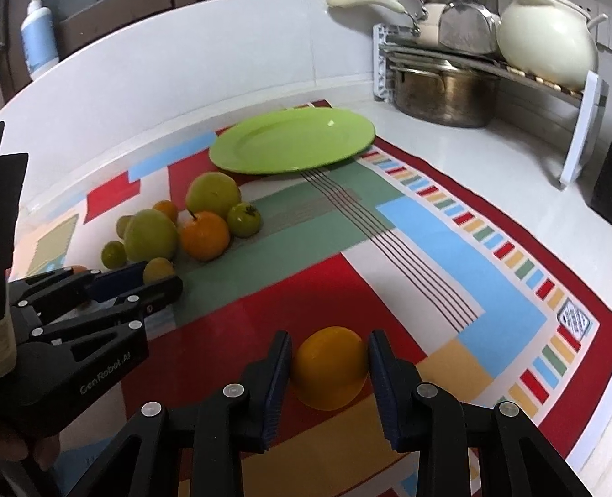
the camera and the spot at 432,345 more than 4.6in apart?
Yes.

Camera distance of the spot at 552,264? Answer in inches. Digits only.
6.8

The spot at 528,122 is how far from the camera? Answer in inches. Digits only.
15.3

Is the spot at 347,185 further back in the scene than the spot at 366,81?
No.

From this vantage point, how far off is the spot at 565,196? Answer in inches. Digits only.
9.5

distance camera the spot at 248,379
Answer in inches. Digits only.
3.2

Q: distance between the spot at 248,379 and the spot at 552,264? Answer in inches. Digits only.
9.8

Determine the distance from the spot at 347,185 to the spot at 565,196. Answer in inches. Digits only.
11.4

